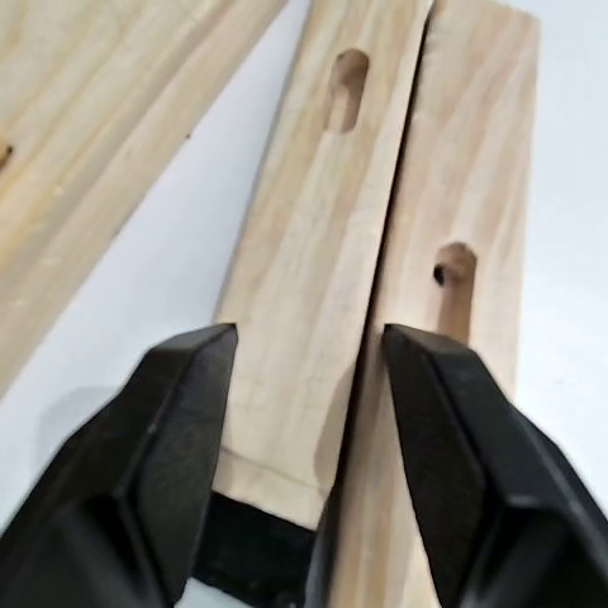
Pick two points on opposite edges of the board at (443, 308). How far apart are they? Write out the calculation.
Physical size ≈ 4.0 cm
Edges: (375, 298), (517, 319)
Apparent size = sqrt((517 - 375)^2 + (319 - 298)^2) = 144 px
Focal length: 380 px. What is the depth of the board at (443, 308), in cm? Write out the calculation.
Depth = focal length * physical size / apparent size = 380 * 4.0 / 144 = 10.6 cm
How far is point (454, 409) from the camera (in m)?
0.061
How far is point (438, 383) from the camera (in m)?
0.066
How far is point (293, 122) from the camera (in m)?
0.121
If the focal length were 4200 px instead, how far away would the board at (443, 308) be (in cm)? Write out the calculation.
Depth = focal length * physical size / apparent size = 4200 * 4.0 / 144 = 116.7 cm
